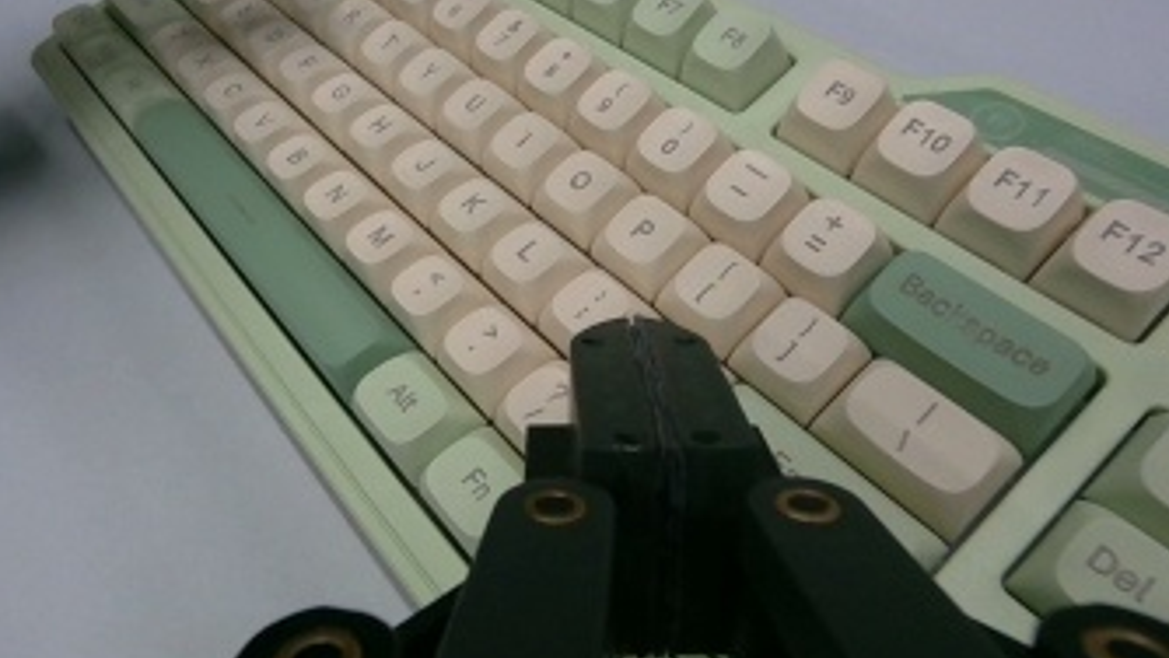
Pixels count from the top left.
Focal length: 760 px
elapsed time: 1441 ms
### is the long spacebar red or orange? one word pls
Green

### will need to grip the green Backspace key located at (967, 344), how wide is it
about 0.7 inches

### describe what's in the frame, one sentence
A black gripper with its jaws closed is over a cream and green keyboard on a plain pale surface.

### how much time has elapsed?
1441 ms have elapsed.

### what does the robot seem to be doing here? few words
Probably pressing keyboard keys

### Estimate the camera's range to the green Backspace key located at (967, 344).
about 4.8 inches

